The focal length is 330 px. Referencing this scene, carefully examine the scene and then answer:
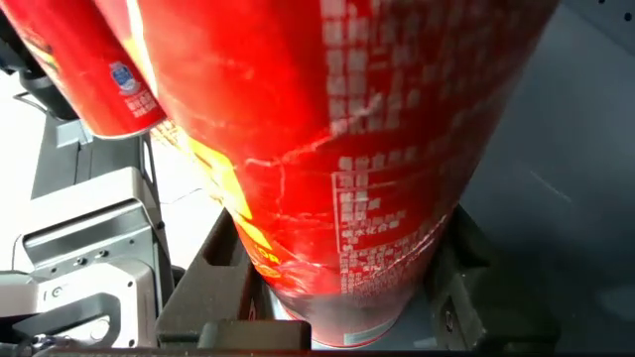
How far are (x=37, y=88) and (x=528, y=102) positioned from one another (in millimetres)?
540

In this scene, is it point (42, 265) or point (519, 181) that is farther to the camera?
point (42, 265)

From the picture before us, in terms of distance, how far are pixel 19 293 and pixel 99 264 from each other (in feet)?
0.249

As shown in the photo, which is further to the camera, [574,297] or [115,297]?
[115,297]

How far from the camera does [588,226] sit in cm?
19.0

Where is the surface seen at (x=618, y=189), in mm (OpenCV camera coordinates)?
(180, 6, 195)

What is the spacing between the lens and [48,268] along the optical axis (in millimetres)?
379

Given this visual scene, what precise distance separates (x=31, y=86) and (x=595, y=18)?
0.596 metres

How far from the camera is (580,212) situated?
194 mm

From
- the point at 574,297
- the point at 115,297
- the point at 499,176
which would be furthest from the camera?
the point at 115,297

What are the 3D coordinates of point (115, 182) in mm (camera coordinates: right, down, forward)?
(-255, 5, 404)

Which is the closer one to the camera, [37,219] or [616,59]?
[616,59]

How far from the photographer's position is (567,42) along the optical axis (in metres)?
0.269

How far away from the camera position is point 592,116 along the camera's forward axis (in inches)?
8.97

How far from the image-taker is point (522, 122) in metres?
0.241

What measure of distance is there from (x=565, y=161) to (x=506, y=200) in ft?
0.161

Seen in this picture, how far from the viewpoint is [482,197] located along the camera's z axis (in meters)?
0.215

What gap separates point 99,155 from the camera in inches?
17.11

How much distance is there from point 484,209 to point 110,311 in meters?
0.366

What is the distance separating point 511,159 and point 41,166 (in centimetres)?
55.0

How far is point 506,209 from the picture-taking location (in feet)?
0.677

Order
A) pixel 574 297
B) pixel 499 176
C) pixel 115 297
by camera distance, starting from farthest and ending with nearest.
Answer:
pixel 115 297 > pixel 499 176 > pixel 574 297

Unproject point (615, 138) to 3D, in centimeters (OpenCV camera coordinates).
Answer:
(19.5, -2.7, 21.4)
